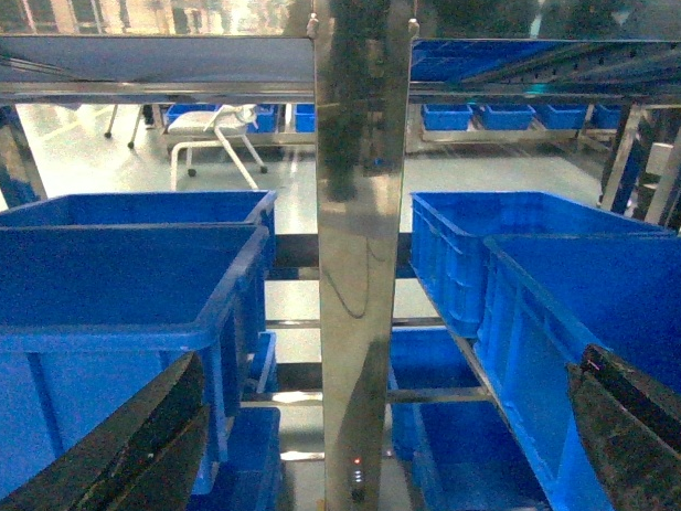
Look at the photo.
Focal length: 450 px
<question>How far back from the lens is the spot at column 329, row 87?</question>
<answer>179 millimetres</answer>
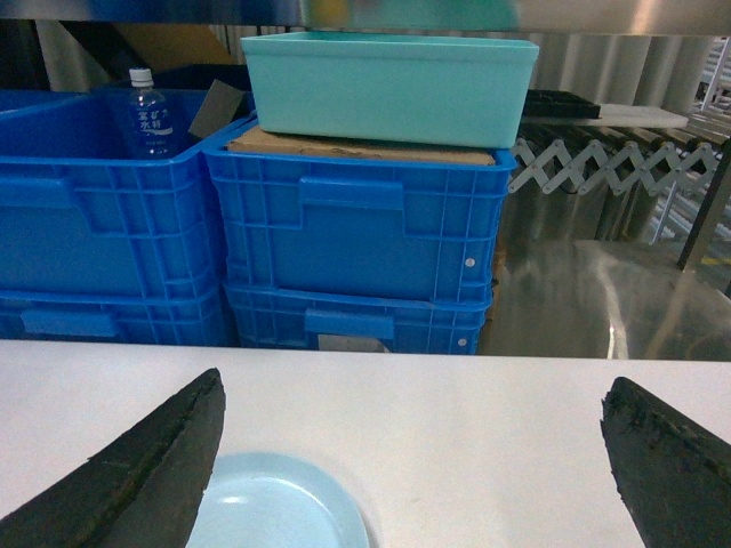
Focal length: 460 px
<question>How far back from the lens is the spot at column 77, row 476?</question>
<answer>68 millimetres</answer>
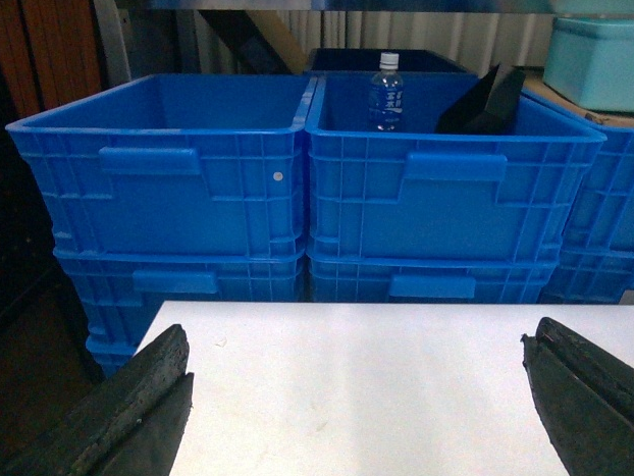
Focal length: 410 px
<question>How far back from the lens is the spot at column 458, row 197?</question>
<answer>455 millimetres</answer>
